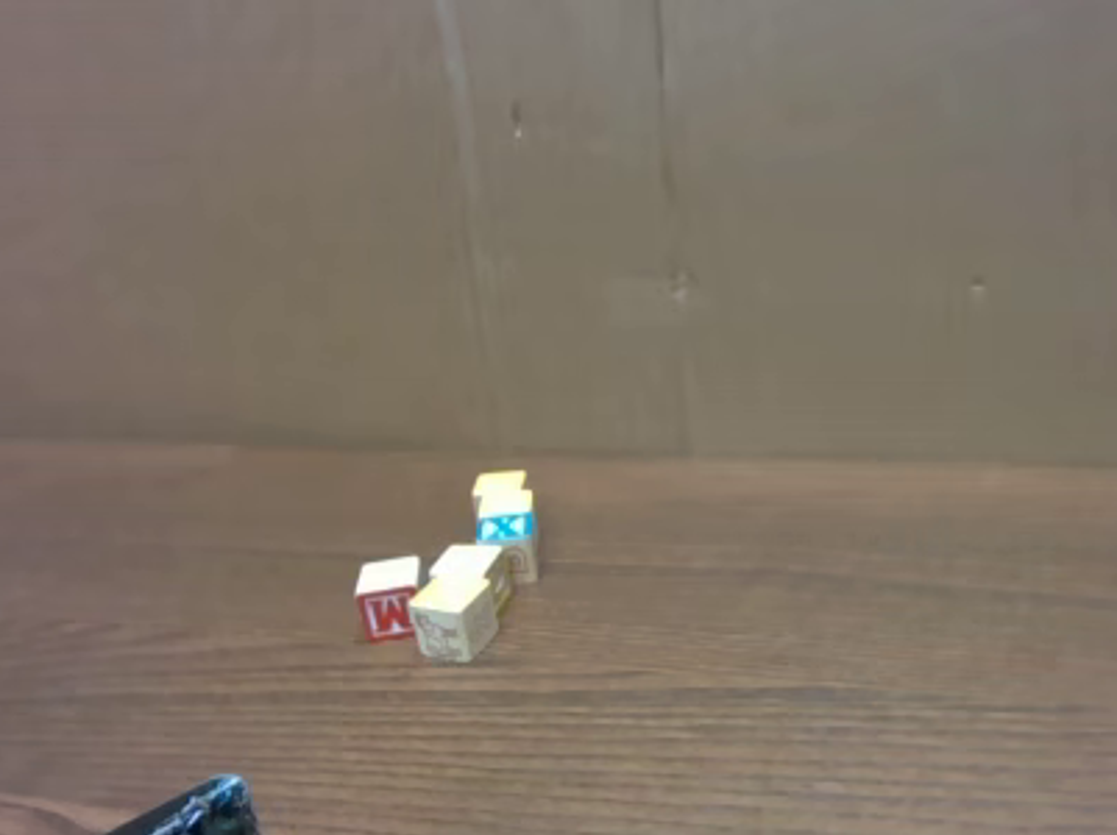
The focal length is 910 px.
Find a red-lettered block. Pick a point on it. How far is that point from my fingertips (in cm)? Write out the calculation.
Where the fingertips would meet: at (689, 829), depth ~ 9.5 cm
Red-lettered block: at (385, 588), depth ~ 45.4 cm
Ahead = object depth - fingertip depth = 45.4 - 9.5 = 35.9 cm
Right of the fingertips ~ -15.3 cm
Down from the fingertips ~ 1.1 cm
Straight-line distance = sqrt(ahead**2 + right**2 + down**2) = sqrt(35.9**2 + (-15.3)**2 + 1.1**2) = 39.0 cm
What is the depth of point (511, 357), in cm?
66.2
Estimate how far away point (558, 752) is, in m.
0.380
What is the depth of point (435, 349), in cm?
67.5
